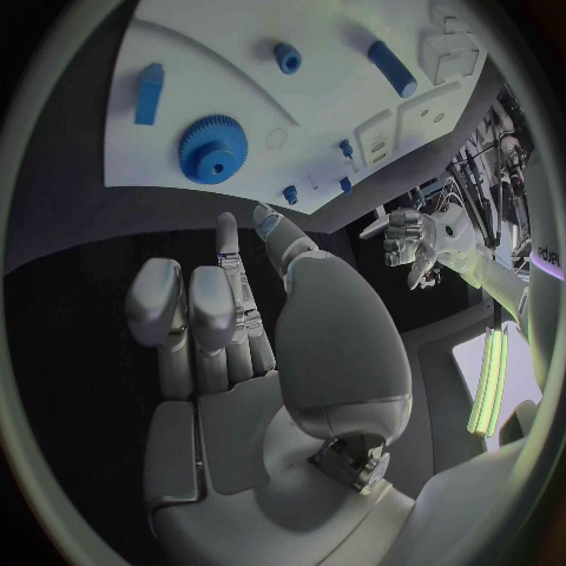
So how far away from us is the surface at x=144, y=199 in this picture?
12.5 cm.
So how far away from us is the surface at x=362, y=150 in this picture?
18.3 cm.
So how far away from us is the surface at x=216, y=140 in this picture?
9.6 cm.
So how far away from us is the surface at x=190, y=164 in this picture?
10.2 cm.
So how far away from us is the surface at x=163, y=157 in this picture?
9.7 cm.
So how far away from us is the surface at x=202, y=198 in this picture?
17.8 cm.
